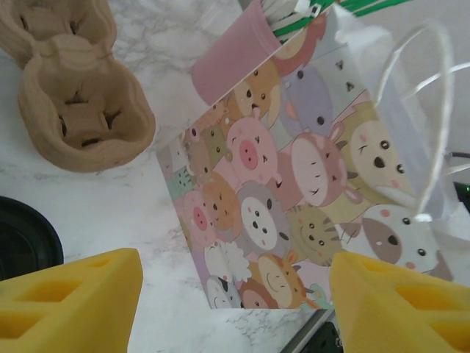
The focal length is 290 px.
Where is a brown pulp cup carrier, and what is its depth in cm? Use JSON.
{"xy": [89, 118], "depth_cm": 29.4}
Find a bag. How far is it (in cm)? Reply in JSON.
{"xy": [276, 176], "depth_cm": 23.7}
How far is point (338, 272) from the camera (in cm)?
8.8
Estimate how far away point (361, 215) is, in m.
0.192
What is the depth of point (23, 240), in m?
0.163
